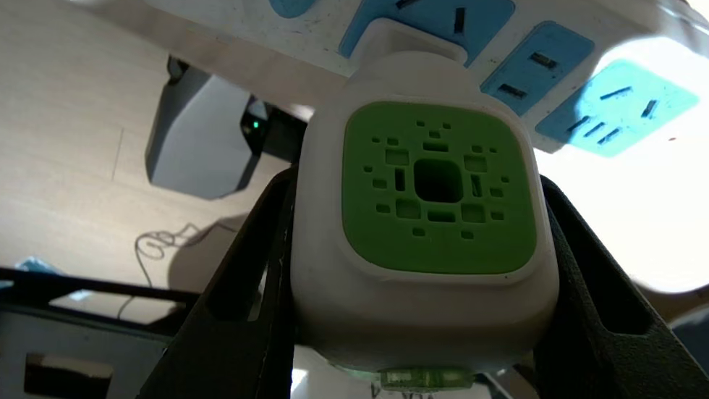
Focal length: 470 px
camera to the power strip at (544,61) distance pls 14.7 cm.
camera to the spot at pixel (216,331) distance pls 7.6 cm.
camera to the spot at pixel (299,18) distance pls 15.0 cm.
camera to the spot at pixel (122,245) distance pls 150.7 cm.
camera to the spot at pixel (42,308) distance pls 29.0 cm.
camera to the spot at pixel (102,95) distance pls 109.0 cm.
